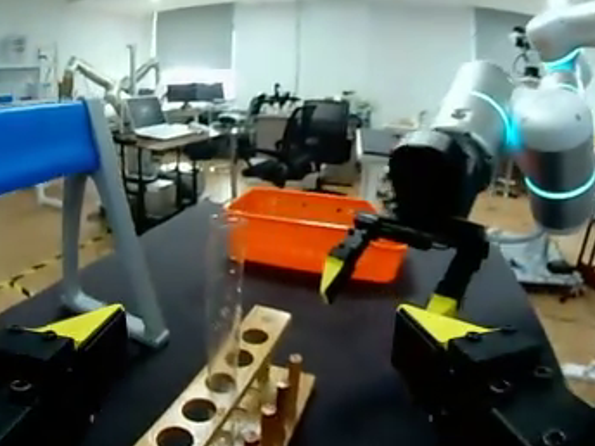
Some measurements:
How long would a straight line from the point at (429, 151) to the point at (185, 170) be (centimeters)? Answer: 284.9 cm
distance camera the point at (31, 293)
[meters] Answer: 1.590 m
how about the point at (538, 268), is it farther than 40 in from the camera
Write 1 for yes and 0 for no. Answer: 1
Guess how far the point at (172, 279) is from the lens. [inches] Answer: 20.8 in
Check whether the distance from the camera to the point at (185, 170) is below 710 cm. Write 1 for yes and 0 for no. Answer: 1
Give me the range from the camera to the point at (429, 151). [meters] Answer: 0.289 m
